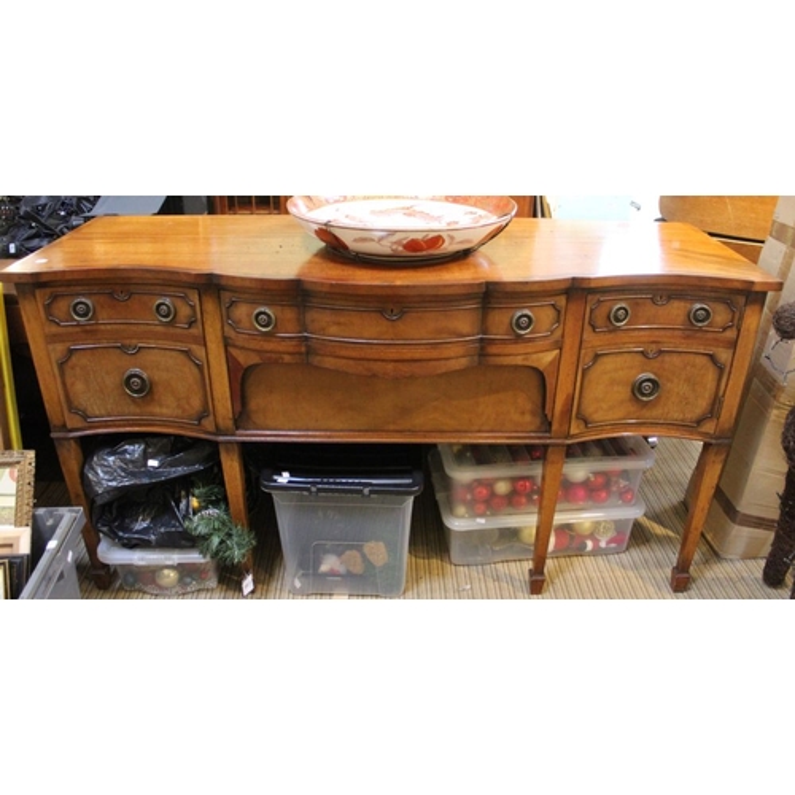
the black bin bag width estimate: 0.36 m
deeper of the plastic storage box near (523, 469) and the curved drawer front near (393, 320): the plastic storage box
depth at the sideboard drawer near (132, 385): 2.31 m
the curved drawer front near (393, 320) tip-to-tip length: 0.39 m
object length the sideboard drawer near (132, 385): 0.35 m
